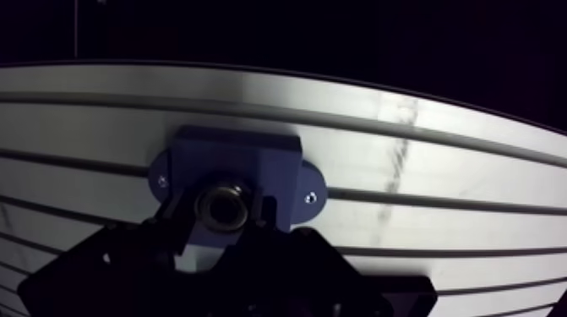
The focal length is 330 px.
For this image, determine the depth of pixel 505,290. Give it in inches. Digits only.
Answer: 10.8
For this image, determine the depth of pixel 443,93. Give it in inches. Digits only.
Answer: 7.6
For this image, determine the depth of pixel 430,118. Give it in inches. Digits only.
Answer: 7.7
